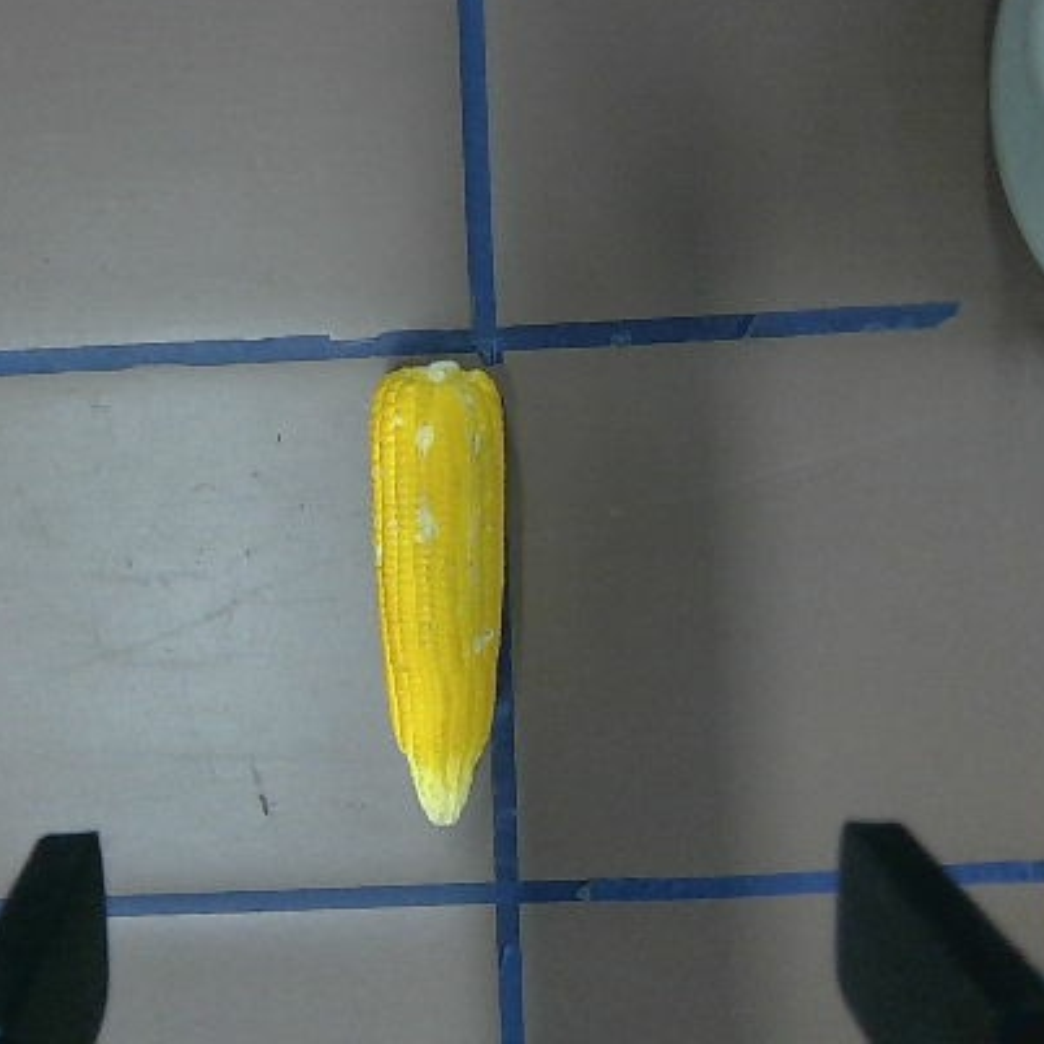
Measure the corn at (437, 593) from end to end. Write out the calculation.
True size: about 18.1 cm
Endpoints: (437, 364), (437, 824)
Apparent size = 824 - 364 = 460 px
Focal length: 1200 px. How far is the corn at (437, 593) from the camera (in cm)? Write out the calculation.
Distance = focal length * true size / apparent size = 1200 * 18.1 / 460 = 47.2 cm
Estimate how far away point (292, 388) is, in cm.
48.2
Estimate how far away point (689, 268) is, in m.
0.470
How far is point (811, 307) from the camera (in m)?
0.471
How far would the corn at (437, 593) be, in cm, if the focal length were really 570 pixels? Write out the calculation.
Distance = focal length * true size / apparent size = 570 * 18.1 / 460 = 22.4 cm
